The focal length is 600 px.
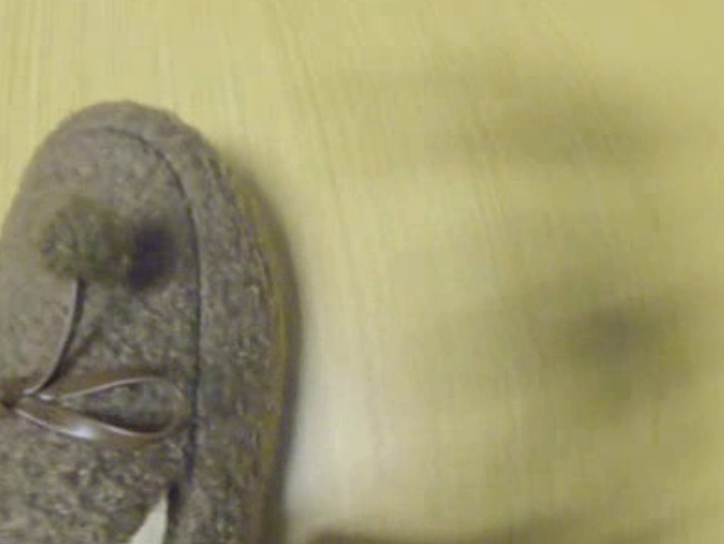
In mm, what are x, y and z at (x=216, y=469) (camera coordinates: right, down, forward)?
(-32, 52, 129)

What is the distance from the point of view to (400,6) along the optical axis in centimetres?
25.3

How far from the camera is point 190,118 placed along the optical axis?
225 millimetres

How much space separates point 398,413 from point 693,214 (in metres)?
0.164

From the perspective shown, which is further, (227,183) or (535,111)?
(535,111)

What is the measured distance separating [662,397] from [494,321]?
0.078m

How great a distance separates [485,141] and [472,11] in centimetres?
8.2

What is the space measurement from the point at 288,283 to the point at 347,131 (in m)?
0.072

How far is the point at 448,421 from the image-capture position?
0.198m

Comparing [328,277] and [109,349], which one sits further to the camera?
[328,277]

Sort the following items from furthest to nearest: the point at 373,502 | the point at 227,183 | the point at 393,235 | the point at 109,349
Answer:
the point at 393,235
the point at 373,502
the point at 227,183
the point at 109,349

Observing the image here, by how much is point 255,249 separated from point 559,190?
5.18 inches

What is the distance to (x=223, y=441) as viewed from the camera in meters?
0.133

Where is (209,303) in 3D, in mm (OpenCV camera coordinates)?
(-37, 8, 142)

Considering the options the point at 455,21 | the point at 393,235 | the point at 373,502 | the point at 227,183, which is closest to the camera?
the point at 227,183

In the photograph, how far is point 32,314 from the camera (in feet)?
0.393

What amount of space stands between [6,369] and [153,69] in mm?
173

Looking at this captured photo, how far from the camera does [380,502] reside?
187 millimetres

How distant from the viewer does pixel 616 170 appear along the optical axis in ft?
0.775

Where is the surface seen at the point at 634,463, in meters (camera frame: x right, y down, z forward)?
(0.107, 0.075, 0.201)

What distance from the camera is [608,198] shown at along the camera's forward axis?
23.1 centimetres

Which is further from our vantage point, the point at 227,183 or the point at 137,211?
the point at 227,183

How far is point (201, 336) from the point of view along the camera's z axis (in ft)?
0.451
